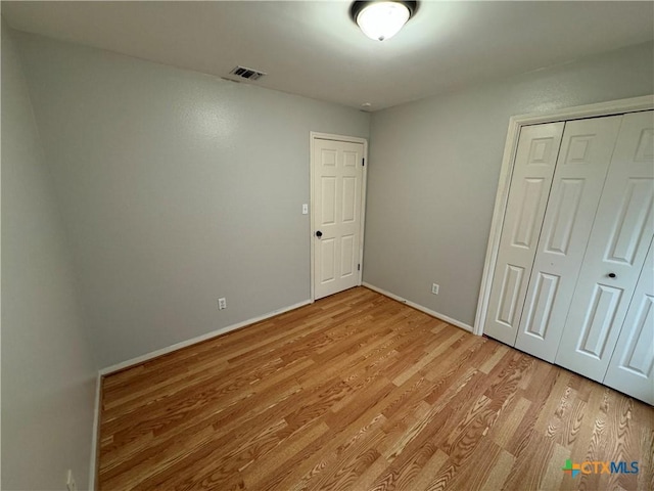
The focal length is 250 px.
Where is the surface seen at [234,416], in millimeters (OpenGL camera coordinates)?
(-631, -1168, -1716)

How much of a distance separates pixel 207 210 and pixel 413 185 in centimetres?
220

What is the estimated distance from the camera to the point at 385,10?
120cm

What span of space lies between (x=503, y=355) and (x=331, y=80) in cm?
291

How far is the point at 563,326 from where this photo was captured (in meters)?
2.10

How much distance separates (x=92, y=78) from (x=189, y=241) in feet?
4.15

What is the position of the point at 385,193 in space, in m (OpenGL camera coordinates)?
(0.75, 0.66, -3.22)

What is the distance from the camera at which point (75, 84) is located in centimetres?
163

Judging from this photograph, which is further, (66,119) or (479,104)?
(479,104)

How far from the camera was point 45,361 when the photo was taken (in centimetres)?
108

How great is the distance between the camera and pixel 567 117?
6.11 ft

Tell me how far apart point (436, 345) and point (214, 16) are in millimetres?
2963

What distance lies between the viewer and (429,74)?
2047 millimetres

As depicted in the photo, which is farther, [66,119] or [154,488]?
[66,119]

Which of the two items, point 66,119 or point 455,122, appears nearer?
point 66,119

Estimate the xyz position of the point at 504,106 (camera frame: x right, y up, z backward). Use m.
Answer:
(1.51, 1.18, -2.14)

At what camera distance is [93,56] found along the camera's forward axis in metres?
1.66

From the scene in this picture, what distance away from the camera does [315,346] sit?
7.96ft

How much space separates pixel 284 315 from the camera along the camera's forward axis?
2973 millimetres

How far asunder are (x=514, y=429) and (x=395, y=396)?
75 cm

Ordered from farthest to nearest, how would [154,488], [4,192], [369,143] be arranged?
[369,143], [154,488], [4,192]

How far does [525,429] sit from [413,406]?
695 millimetres

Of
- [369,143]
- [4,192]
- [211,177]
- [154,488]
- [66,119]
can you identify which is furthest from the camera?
[369,143]
